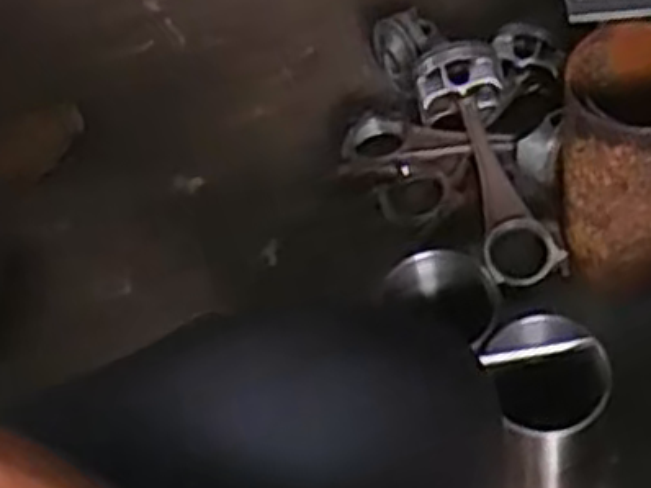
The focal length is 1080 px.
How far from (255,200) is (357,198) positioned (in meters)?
0.089

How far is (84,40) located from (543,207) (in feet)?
1.594

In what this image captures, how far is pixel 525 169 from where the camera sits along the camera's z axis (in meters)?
0.842

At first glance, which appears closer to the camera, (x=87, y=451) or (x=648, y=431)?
(x=87, y=451)

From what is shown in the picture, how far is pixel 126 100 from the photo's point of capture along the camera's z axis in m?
0.992

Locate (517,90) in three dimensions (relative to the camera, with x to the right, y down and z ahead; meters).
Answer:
(0.159, -0.127, 0.885)

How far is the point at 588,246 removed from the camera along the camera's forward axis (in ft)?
2.524

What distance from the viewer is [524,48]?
0.872 m

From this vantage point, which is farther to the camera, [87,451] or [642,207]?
[642,207]

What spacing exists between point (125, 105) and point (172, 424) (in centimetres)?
69.1

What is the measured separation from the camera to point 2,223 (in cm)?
97.4

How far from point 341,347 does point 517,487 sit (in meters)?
0.421

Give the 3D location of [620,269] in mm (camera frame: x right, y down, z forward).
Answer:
(215, 19, 776)

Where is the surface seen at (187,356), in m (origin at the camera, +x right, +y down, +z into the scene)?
(-0.043, 0.035, 0.360)

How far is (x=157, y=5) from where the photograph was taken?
107.1 centimetres

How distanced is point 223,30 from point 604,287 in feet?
1.499

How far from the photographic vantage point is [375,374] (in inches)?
13.17

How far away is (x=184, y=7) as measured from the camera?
1058 mm

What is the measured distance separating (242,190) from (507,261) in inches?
9.01

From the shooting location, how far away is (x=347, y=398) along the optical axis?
1.084 feet
